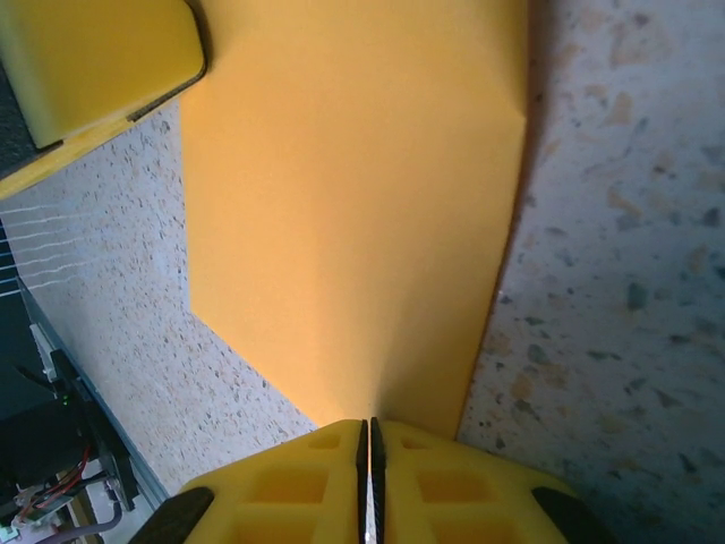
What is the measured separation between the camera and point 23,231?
16.79 inches

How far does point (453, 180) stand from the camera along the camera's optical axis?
0.06 meters

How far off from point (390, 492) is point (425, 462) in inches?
0.42

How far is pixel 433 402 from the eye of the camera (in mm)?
80

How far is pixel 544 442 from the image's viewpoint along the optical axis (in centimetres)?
6.6

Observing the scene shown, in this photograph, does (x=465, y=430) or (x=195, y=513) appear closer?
(x=195, y=513)

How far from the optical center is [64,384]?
0.44 m

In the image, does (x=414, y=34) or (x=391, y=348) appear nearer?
(x=414, y=34)

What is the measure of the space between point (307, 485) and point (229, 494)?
13mm

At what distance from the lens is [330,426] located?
8.4 centimetres

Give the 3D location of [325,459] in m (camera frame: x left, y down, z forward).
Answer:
(0.006, 0.029, 0.071)

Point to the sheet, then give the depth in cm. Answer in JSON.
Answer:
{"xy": [351, 205], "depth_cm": 8.0}

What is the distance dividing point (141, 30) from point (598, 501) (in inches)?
4.42

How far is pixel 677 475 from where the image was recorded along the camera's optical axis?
0.175 ft

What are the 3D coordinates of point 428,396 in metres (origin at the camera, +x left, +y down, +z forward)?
(-0.012, 0.021, 0.080)

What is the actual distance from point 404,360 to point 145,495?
14.09 inches

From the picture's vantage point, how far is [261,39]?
0.277 feet

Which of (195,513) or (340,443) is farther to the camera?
(340,443)
